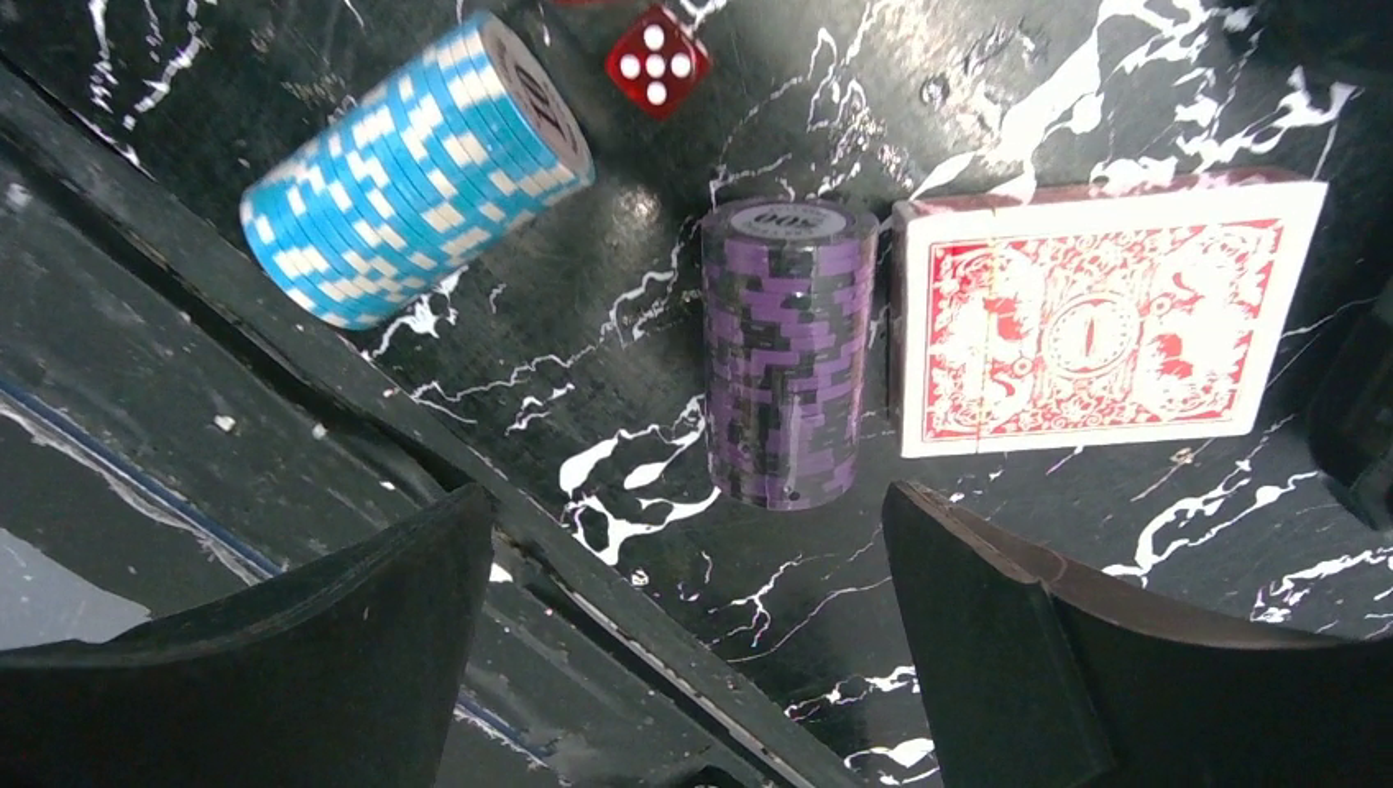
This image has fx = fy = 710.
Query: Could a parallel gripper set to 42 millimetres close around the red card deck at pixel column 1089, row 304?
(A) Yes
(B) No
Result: B
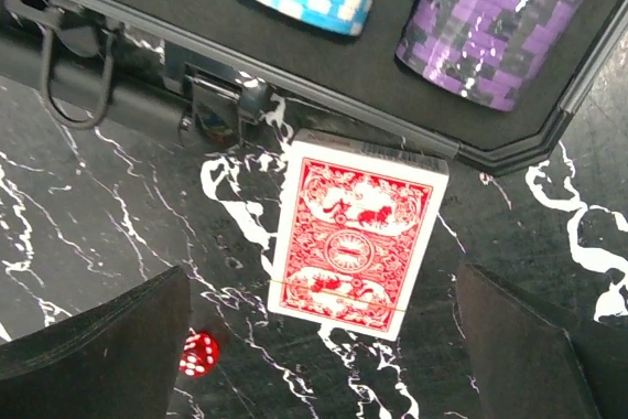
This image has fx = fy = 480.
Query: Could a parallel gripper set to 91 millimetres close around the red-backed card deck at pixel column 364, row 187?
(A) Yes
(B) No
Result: A
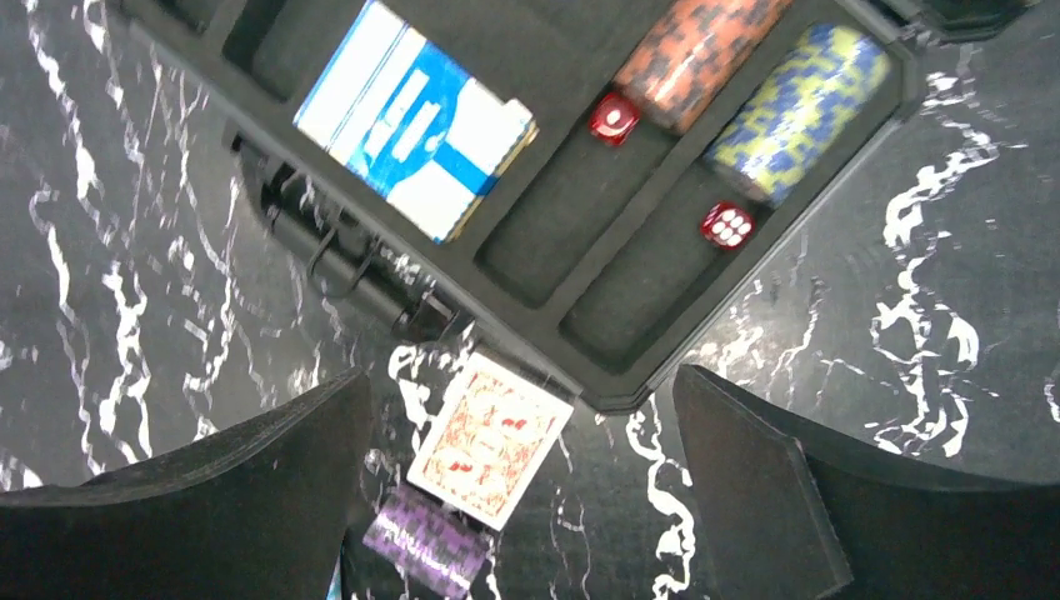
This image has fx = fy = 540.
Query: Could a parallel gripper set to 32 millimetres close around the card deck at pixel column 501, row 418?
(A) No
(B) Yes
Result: A
